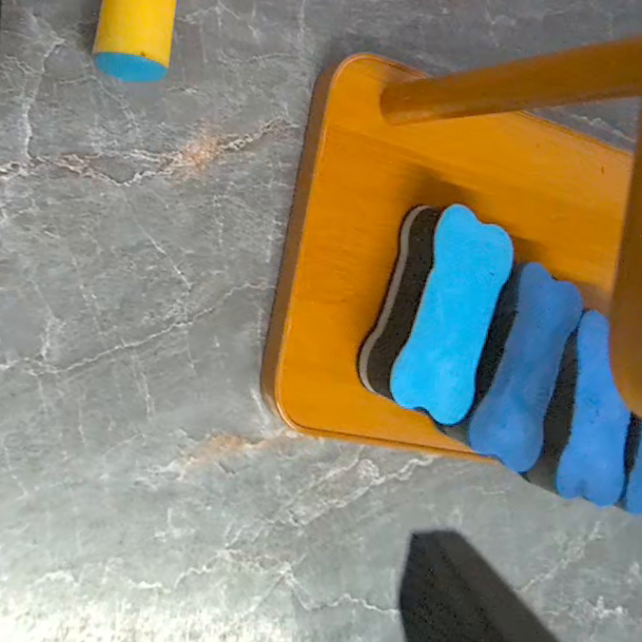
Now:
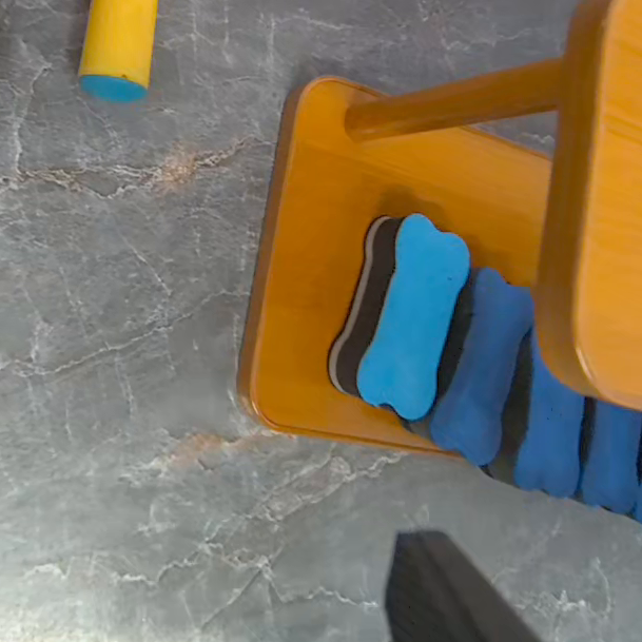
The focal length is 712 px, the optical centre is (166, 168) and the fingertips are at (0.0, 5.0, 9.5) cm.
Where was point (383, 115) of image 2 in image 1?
[423, 97]
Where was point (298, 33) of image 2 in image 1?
[332, 6]
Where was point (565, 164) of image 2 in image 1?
out of view
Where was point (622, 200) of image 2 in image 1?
out of view
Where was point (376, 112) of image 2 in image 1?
[416, 93]
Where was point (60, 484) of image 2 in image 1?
[72, 488]
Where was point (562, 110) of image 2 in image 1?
out of view
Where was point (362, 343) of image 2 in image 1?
[396, 341]
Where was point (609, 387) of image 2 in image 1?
out of view
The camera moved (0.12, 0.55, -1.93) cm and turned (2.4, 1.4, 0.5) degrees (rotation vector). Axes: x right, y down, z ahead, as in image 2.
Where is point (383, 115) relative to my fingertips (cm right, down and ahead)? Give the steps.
Same point in image 1: (423, 97)
Lens distortion: small
Corrected for the turn = (423, 97) rotated by (-2.4, -1.4, -0.5) degrees = (402, 125)
Parallax in x = 402 - 383 = 19 px
Pixels from centre = 402 - 166 = 236 px
Depth = (focal length * move right - pixels from centre * move ahead) / parallax = (712 * 0.12 - 236 * (-1.93)) / 19 = (85.44 - (-455.48)) / 19 = 540.92 / 19 = 28.5 cm
Right of the camera = (x - centre x) * depth / focal length = (383 - 166) * 28.5 / 712 = 8.7 cm
Down from the camera = (y - centre y) * depth / focal length = (115 - 168) * 28.5 / 712 = -2.1 cm
From the fingertips = (right, down, depth) - fingertips = (8.7, -2.1, 28.5) - (0.0, 5.0, 9.5) = (8.7, -7.1, 19.0) cm
Would the fingertips close on that exact spot? no
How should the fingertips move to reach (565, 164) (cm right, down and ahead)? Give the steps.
Same point in image 1: out of view, so can't triangulate
Estimated depth: about 16.4 cm
Right of the camera = (x - centre x) * depth / focal length = (565 - 166) * 16.4 / 712 = 9.2 cm
Down from the camera = (y - centre y) * depth / focal length = (164 - 168) * 16.4 / 712 = -0.1 cm
From the fingertips = (right, down, depth) - fingertips = (9.2, -0.1, 16.4) - (0.0, 5.0, 9.5) = (9.2, -5.1, 6.9) cm
Would the fingertips close on that exact spot? no
